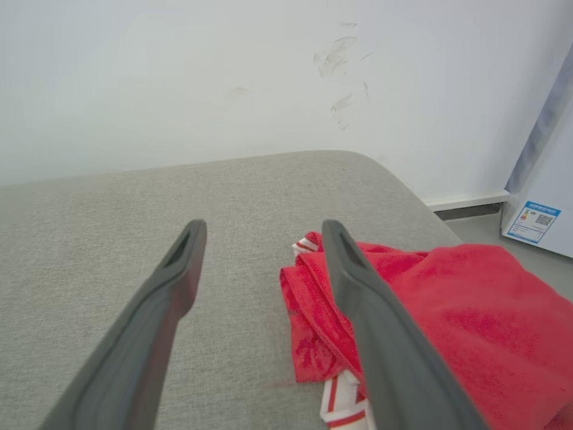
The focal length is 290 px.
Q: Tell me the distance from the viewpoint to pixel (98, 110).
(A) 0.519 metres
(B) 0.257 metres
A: A
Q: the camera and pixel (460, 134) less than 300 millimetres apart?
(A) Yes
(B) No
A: B
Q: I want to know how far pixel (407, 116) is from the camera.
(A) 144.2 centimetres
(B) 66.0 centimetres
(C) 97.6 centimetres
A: B
